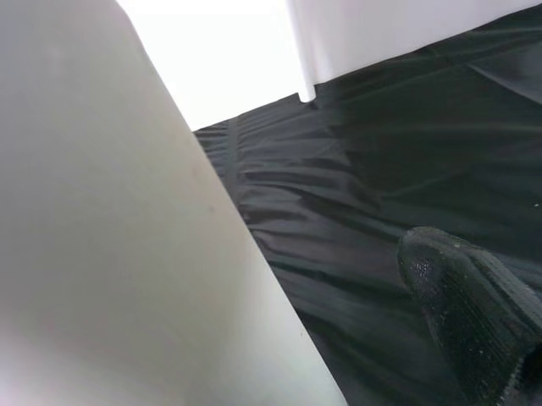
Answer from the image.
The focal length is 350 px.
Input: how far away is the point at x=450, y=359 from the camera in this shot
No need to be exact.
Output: About 75 mm.
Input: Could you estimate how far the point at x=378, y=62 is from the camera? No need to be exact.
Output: About 616 mm.
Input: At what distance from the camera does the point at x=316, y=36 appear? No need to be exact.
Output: About 568 mm.
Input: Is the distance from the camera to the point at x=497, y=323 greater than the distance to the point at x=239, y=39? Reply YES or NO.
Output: NO.
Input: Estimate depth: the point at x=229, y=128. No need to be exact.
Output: About 620 mm.
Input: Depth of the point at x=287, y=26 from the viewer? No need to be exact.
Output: About 549 mm.
